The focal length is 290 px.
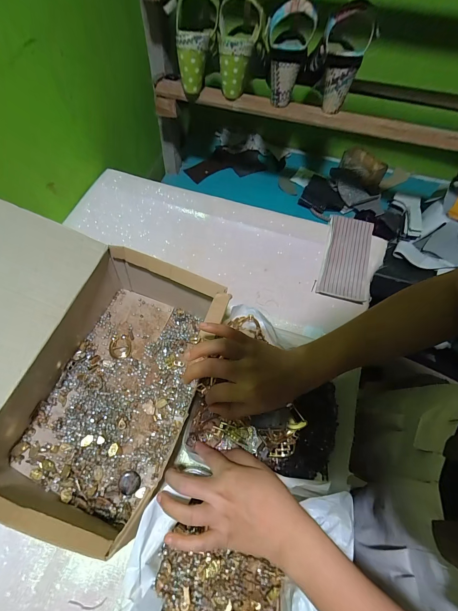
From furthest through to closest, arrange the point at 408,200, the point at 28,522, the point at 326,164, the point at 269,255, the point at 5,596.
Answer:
the point at 326,164 > the point at 408,200 > the point at 269,255 > the point at 5,596 > the point at 28,522

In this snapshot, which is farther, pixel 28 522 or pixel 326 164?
pixel 326 164

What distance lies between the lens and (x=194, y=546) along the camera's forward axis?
23.6 centimetres

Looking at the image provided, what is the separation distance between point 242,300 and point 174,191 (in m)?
0.286

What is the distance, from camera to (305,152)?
3.111ft

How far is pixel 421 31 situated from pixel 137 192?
679 mm

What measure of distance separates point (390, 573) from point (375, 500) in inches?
3.37

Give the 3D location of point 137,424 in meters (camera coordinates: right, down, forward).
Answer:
(-0.133, 0.173, 0.389)

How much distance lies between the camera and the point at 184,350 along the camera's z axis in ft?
1.479

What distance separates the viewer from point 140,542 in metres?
0.260

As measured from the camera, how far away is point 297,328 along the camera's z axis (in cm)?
49.6

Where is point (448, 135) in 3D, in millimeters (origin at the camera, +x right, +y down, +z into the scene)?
(393, -302, 581)

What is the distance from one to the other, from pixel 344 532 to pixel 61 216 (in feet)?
2.202

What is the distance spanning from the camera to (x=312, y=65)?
630 millimetres

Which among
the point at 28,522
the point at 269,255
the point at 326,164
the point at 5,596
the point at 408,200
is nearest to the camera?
the point at 28,522

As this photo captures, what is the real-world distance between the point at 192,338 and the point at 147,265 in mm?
136

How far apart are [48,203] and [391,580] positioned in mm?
811

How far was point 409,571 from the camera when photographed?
13.42 inches

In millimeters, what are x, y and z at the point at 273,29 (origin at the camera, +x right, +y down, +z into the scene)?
(74, -482, 563)

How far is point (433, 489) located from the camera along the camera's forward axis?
31.5 centimetres

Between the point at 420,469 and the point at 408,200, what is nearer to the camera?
the point at 420,469

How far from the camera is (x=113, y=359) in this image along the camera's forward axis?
0.433 metres

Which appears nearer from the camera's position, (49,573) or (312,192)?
(49,573)
